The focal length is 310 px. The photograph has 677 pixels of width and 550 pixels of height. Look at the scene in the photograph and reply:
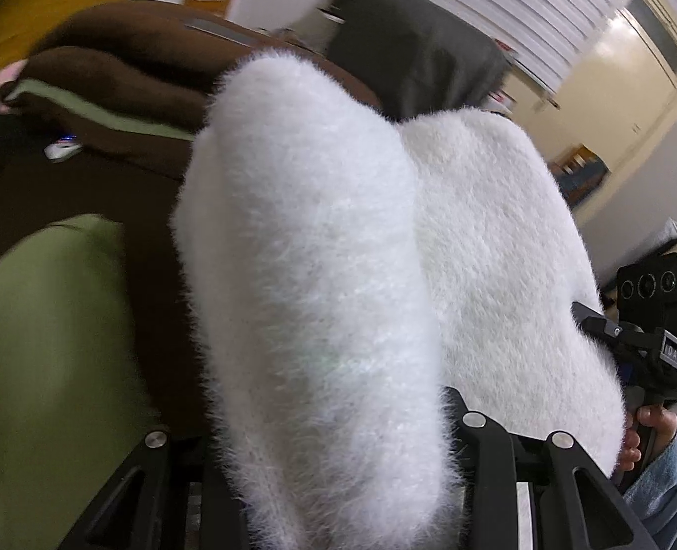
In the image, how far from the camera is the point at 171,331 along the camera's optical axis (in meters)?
0.307

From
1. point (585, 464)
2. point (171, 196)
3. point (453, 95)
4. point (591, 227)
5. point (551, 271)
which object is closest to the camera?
point (585, 464)

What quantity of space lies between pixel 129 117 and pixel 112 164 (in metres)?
0.091

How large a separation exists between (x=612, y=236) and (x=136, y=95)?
245.1 centimetres

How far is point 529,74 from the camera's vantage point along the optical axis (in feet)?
3.969

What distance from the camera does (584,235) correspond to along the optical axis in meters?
1.725

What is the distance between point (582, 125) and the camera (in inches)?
51.47

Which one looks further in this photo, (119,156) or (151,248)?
(119,156)

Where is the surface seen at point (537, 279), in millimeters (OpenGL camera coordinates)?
(105, -2, -138)

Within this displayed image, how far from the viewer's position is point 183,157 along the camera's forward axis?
43.9 centimetres

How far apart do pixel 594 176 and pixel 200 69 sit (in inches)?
71.88

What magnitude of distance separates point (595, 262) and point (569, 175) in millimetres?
683

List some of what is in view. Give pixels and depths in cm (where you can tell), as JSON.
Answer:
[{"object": "green cushion", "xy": [41, 371]}, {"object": "brown bed cover", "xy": [120, 187], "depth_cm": 39.4}, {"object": "fluffy white garment", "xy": [334, 267]}, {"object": "dark garment", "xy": [418, 53], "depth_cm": 58.5}]

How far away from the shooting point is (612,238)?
1.431m

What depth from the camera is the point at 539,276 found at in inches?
5.46

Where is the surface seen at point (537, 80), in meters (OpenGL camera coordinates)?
(1.123, 1.151, -1.213)

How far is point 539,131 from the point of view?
1.464m

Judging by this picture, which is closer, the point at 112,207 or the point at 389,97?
the point at 112,207
